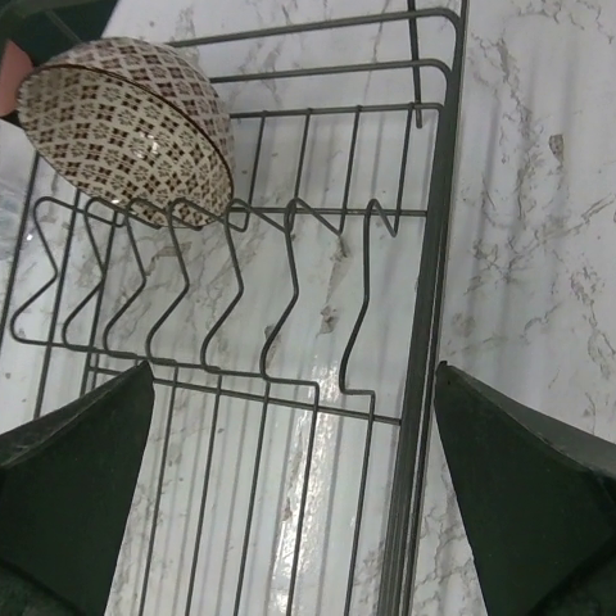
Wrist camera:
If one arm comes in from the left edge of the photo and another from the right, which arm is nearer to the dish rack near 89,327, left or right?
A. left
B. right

A

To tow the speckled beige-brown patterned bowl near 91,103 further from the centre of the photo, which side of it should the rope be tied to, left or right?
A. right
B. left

B

